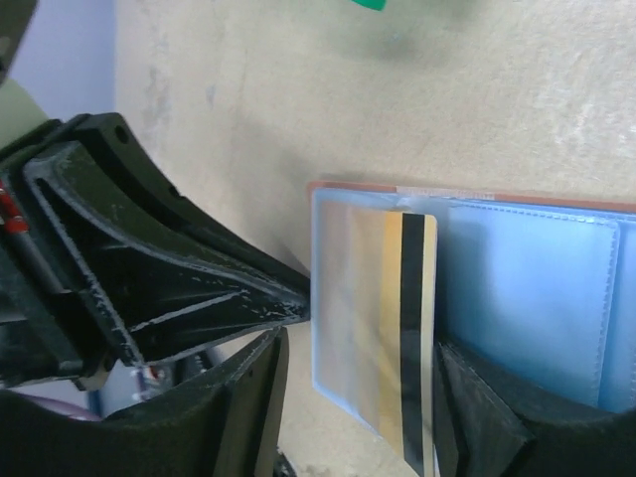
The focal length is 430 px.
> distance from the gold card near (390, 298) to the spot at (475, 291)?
Approximately 1.2 in.
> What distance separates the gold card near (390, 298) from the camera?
Approximately 5.8 in.
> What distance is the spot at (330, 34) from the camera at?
Approximately 7.7 in.
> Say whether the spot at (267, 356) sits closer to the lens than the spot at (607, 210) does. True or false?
False.
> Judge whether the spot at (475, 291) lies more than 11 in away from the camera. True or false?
False.
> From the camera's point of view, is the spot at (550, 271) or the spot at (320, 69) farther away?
The spot at (320, 69).
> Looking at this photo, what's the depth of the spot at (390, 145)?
Approximately 6.6 in.
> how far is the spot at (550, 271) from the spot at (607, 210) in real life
Approximately 0.8 in.
